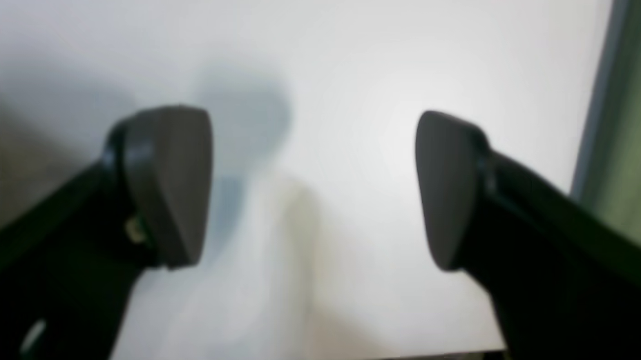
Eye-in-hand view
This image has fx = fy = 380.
[request] How far from the camera would you say the point at x=240, y=330 is, in inches?
[reply] Around 6.8 inches
[request] Find which of the point at x=244, y=106 and the point at x=347, y=236 lies farther from the camera.
[reply] The point at x=347, y=236
[request] Depth estimate for the point at x=462, y=42, please. Answer in inches.
[reply] Around 6.6 inches
[request] Depth reading at the point at x=396, y=303, in inches?
[reply] Around 7.5 inches
[request] Find the depth of the point at x=622, y=27. Answer in inches.
[reply] Around 7.4 inches
[request] Distance of the point at x=396, y=303 relative to the point at x=439, y=99, in inches?
[reply] Around 4.0 inches
[request] I'd like the distance from the camera to the point at x=439, y=99. Answer in inches.
[reply] Around 6.7 inches
